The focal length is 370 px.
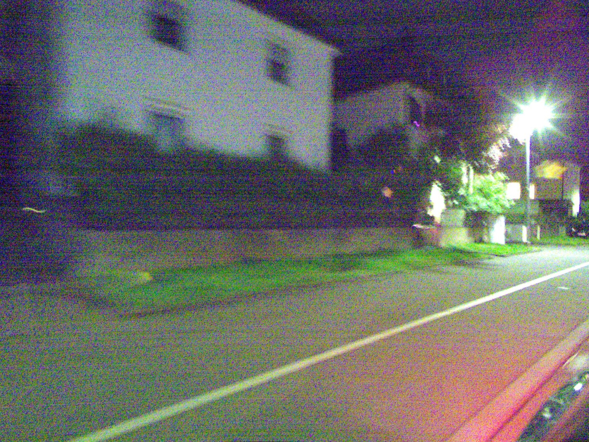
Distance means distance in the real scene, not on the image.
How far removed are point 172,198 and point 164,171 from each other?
0.74m

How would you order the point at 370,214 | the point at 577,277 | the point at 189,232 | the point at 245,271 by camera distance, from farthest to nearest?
the point at 370,214
the point at 577,277
the point at 189,232
the point at 245,271

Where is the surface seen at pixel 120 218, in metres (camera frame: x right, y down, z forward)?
(-3.54, -0.04, 7.19)

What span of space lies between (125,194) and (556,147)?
46.0m

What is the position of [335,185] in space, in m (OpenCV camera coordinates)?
(1.20, -1.00, 10.90)

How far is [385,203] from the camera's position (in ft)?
44.4

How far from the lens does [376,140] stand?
52.7 ft

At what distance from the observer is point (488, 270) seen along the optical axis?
10475 millimetres

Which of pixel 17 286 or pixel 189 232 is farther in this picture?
pixel 189 232

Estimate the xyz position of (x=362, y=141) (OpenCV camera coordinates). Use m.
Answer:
(3.54, -4.02, 19.63)

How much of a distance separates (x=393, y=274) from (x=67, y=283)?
6.93m

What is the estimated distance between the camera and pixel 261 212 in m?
9.48

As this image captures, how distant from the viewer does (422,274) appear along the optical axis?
9.22 meters

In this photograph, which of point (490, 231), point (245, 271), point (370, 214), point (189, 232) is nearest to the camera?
point (245, 271)

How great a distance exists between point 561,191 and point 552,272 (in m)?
35.9

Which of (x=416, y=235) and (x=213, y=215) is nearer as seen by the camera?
(x=213, y=215)

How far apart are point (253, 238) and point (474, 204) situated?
13.7 meters

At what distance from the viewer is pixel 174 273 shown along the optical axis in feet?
22.3

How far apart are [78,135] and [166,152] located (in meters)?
1.61

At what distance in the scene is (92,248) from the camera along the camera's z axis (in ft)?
21.7

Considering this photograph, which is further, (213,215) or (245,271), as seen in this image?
(213,215)

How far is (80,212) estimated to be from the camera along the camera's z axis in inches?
258

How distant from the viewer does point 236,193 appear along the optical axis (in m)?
8.84
